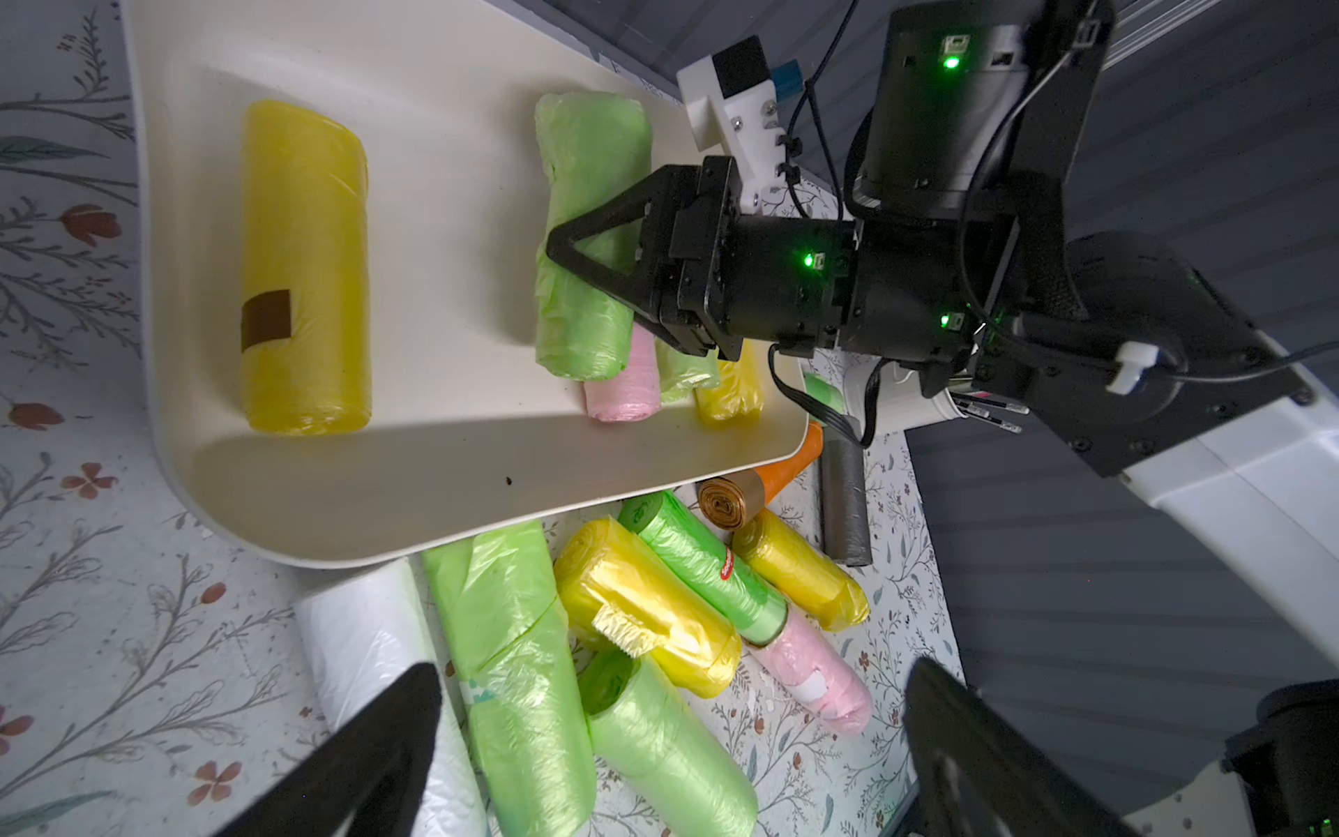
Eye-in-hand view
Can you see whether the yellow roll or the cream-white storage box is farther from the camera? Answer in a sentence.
From the camera's viewpoint, the farther of the yellow roll and the cream-white storage box is the cream-white storage box.

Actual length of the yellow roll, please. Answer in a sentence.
Along its longest axis, the yellow roll measures 13.3 cm.

